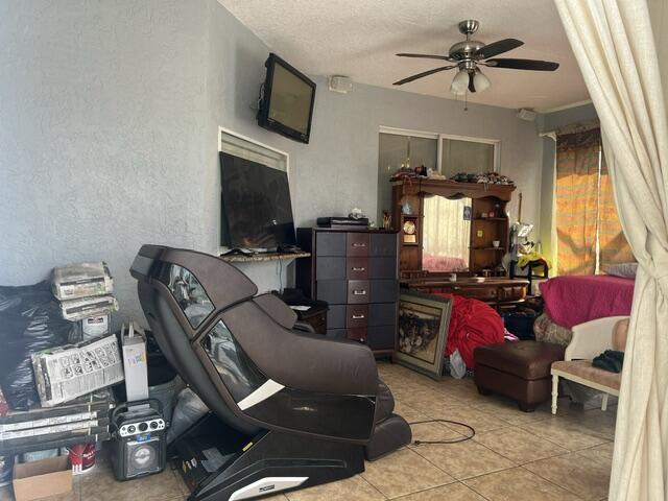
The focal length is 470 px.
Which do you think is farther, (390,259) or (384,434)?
(390,259)

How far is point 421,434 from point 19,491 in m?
2.17

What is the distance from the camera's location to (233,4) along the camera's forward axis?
3.39m

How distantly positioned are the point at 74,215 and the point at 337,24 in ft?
7.92

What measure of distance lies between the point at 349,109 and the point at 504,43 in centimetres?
218

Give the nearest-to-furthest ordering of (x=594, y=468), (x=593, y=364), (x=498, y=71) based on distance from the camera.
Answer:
(x=594, y=468)
(x=593, y=364)
(x=498, y=71)

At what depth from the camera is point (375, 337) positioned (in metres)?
4.61

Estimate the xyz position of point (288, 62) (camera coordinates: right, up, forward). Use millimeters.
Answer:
(-440, 1825, 4539)

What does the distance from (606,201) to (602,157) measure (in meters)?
0.53

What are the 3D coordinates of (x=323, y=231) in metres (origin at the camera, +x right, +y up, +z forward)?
(-0.10, 0.18, 4.37)

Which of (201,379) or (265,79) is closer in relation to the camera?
(201,379)

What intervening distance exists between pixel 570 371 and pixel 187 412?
2.48 m

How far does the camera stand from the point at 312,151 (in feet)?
16.3

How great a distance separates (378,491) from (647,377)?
1.47m

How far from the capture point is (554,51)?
418 centimetres

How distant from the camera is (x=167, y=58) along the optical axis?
3.02m

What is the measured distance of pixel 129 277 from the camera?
2.96 metres

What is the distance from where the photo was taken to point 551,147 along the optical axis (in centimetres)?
632

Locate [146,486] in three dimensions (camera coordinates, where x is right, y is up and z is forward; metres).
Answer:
(-0.93, -1.17, 2.32)

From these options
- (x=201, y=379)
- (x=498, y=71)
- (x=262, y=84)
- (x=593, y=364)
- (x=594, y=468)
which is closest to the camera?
(x=201, y=379)

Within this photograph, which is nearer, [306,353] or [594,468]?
[306,353]

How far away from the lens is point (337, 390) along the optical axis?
225 centimetres

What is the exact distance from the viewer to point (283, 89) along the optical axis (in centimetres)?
386
